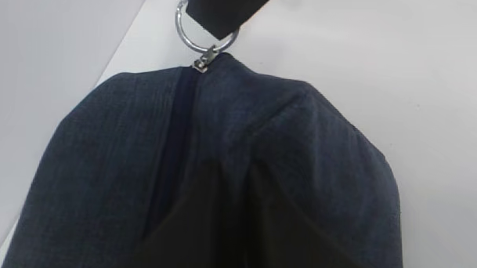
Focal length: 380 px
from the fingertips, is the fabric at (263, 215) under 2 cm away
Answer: no
